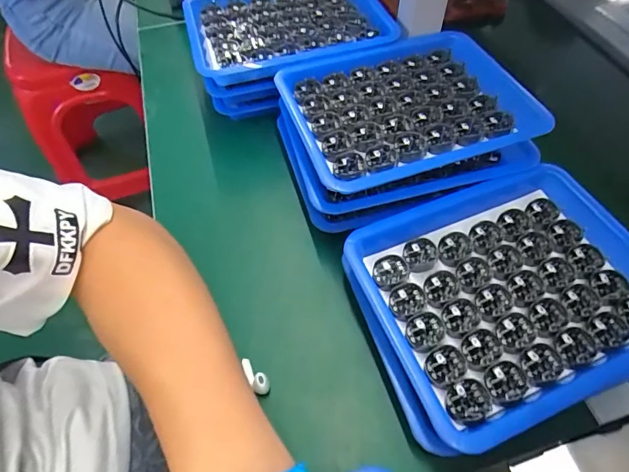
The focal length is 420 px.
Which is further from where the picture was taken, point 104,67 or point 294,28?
point 104,67

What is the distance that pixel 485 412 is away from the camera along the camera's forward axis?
27.3 cm

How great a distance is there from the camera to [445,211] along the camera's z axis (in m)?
0.36

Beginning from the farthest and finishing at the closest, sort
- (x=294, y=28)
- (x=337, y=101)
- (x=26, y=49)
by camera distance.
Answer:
(x=26, y=49), (x=294, y=28), (x=337, y=101)

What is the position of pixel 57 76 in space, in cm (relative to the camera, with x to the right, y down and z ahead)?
(-57.3, -36.1, 96.6)

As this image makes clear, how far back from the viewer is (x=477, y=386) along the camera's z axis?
0.28 metres

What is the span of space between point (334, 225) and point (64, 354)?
321 millimetres

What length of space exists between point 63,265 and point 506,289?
309 millimetres

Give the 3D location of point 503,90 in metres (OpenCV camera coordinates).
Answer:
(0.181, -0.139, 0.384)

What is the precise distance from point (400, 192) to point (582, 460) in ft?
0.72

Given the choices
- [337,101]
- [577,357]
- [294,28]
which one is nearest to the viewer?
[577,357]

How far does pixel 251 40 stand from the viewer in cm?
46.1

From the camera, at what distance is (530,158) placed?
14.24 inches

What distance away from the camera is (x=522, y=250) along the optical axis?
335 mm

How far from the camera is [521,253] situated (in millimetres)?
333

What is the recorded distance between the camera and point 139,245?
12.28 inches

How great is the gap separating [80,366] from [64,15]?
76.3 cm

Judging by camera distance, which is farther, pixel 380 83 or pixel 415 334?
pixel 380 83

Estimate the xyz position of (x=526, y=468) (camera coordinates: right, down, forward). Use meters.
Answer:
(0.112, 0.122, 0.222)

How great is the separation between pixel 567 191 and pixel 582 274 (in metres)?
0.08

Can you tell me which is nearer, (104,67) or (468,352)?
(468,352)

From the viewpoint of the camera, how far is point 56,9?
85.7cm

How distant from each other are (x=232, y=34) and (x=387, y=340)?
37.6cm
